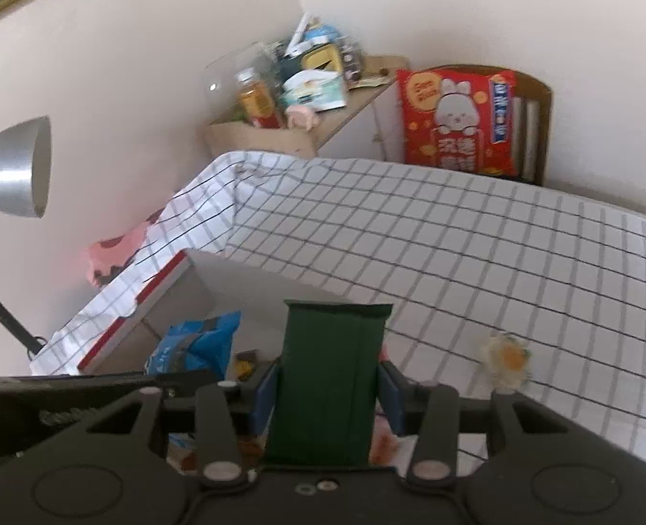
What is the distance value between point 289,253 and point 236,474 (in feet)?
1.60

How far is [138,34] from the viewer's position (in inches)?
24.76

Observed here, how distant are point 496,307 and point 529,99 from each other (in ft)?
2.63

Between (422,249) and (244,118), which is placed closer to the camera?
(422,249)

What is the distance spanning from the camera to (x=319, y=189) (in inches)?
25.21

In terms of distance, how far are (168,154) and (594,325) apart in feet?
2.99

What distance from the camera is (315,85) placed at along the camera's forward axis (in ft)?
2.67

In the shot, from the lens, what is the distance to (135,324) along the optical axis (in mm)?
382

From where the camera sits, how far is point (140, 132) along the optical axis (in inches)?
28.29

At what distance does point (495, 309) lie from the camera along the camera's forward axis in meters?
0.37

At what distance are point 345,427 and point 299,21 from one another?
50.58 inches

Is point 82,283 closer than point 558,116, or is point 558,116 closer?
point 82,283

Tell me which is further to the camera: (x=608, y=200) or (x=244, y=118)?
(x=608, y=200)

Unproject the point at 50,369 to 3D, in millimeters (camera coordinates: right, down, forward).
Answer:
(-446, 163, 430)

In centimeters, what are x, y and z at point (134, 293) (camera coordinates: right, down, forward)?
(-33.2, 4.9, 56.0)

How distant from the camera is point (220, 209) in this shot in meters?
0.65

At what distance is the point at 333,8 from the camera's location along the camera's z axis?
0.98 meters

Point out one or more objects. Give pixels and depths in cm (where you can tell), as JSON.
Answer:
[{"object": "clear-wrapped orange snack", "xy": [505, 359]}, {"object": "dark green packet", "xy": [331, 370], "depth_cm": 12.2}]
